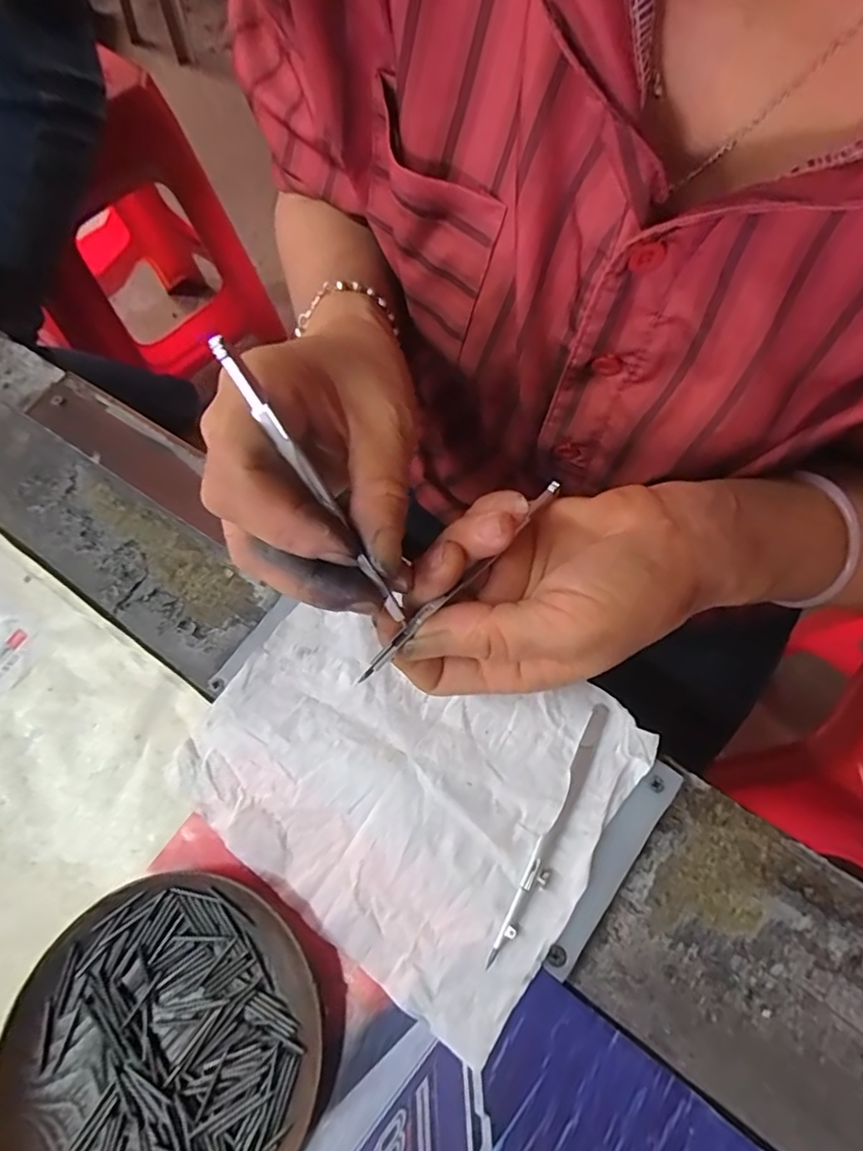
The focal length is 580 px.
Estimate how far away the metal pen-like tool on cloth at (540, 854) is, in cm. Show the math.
Edge pixels: (604, 704), (492, 965)
Physical size parallel to the image plane: about 11.7 cm
Size in pixels = sqrt((604 - 492)^2 + (965 - 704)^2) = 284 px
Distance = focal length * physical size / size in pixels = 580 * 11.7 / 284 = 23.9 cm
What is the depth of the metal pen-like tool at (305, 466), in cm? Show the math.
Edge pixels: (211, 337), (404, 620)
Physical size parallel to the image plane: about 10.7 cm
Size in pixels = sqrt((404 - 211)^2 + (620 - 337)^2) = 343 px
Distance = focal length * physical size / size in pixels = 580 * 10.7 / 343 = 18.1 cm
